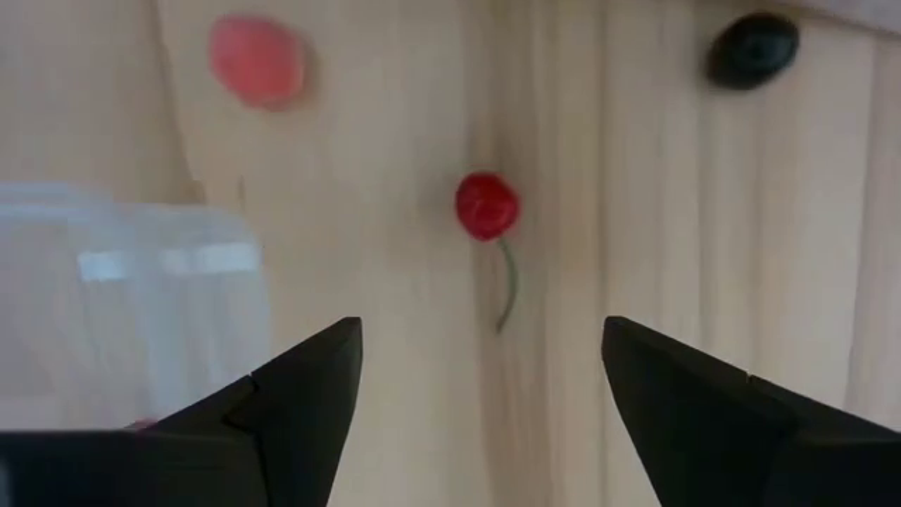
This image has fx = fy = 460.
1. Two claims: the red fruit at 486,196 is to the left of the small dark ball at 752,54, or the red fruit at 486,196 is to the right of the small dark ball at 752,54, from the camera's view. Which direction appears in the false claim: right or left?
right
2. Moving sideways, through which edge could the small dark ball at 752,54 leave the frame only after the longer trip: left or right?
left
